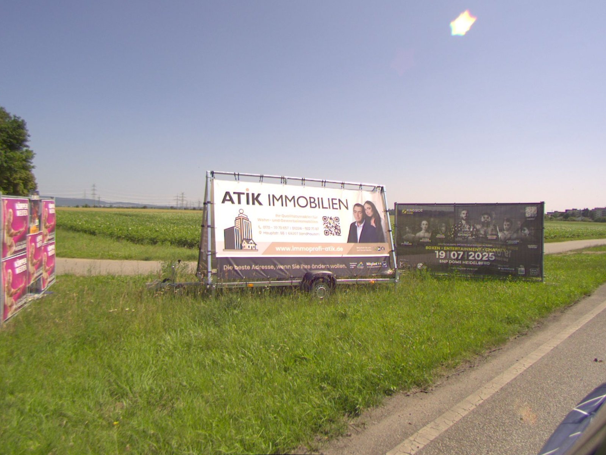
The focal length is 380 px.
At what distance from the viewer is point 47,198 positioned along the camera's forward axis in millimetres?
7380

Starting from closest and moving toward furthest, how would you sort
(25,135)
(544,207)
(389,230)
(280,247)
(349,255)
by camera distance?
(280,247), (349,255), (389,230), (544,207), (25,135)

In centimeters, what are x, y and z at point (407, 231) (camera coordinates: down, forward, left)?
(11, 1024, -279)

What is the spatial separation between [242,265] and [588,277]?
8.71 meters

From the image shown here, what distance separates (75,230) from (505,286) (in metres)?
26.3

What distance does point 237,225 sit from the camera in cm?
683

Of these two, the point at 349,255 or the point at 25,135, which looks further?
the point at 25,135

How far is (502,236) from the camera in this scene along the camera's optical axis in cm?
957

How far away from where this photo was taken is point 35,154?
44.1 meters

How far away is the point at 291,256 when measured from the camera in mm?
7142

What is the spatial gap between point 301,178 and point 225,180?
61.7 inches

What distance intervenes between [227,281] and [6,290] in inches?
132

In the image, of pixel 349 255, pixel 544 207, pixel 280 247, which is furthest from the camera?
pixel 544 207

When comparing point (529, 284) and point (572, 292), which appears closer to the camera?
point (572, 292)

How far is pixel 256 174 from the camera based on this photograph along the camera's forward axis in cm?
726

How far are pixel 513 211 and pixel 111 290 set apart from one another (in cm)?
939

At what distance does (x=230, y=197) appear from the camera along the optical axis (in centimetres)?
697

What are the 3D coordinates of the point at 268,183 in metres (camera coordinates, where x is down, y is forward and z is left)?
(-0.83, 7.38, 0.68)

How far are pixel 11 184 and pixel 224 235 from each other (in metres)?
66.6

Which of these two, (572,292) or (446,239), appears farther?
(446,239)

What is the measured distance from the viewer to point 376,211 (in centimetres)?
827

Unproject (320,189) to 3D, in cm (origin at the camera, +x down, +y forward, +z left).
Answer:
(-76, 786, -37)

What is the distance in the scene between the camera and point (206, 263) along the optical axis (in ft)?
24.4
